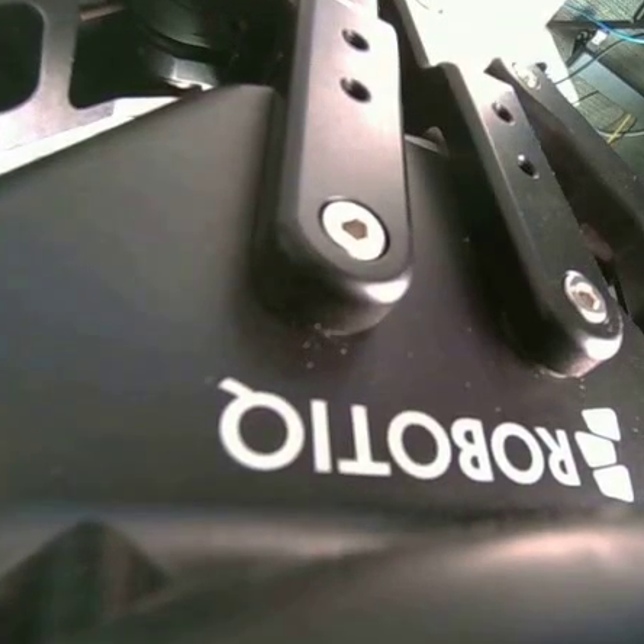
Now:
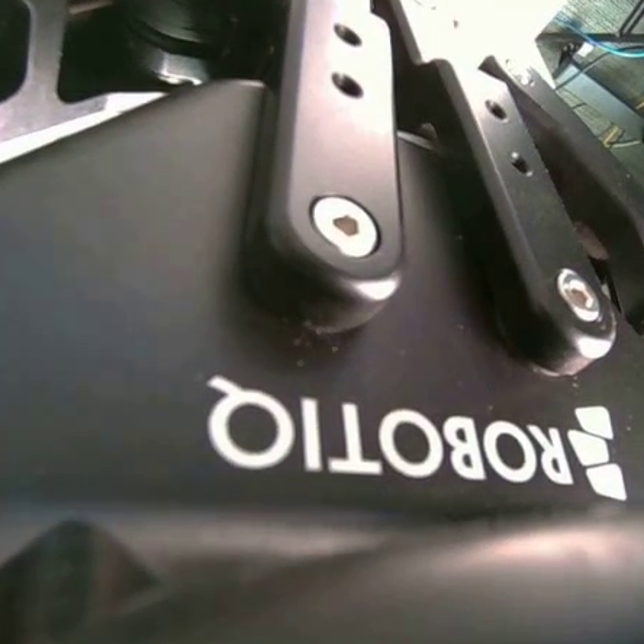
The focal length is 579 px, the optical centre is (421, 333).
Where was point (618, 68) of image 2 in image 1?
[631, 57]
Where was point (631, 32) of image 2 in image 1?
out of view
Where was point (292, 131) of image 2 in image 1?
moved
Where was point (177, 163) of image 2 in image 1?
moved
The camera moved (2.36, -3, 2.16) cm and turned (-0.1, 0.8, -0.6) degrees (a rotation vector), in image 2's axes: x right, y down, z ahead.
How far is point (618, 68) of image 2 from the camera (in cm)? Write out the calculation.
In image 1: (631, 57)
Lens distortion: small
With the camera's turn undone = (631, 57) rotated by (0.1, -0.8, 0.6) degrees = (625, 59)
Shift in y = 59 − 68 = -9 px, too small to triangulate
Estimated depth ≈ 112.9 cm
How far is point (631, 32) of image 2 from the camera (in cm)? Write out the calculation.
In image 1: out of view, so can't triangulate
Estimated depth ≈ 105.1 cm
